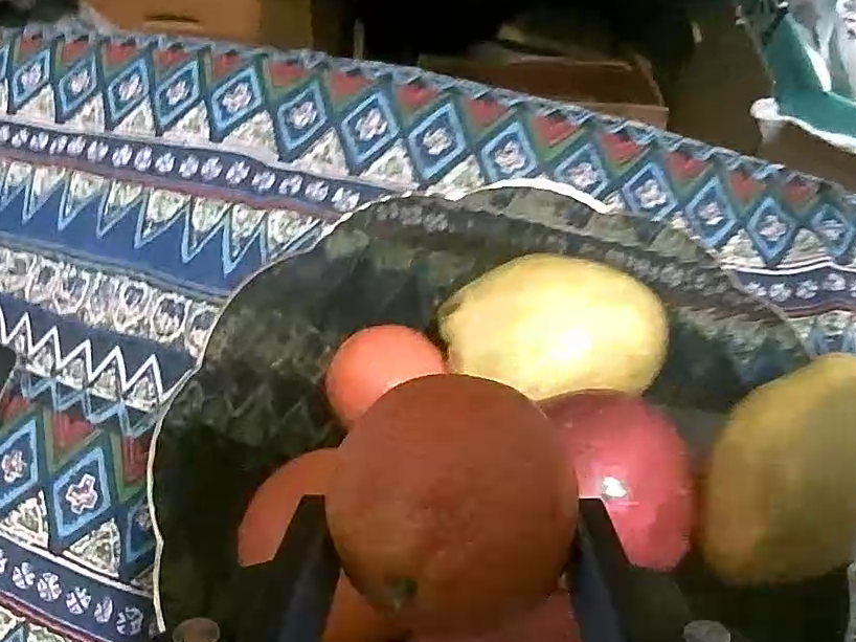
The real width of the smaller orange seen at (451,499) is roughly four centimetres.
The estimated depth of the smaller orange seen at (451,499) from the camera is nine centimetres.
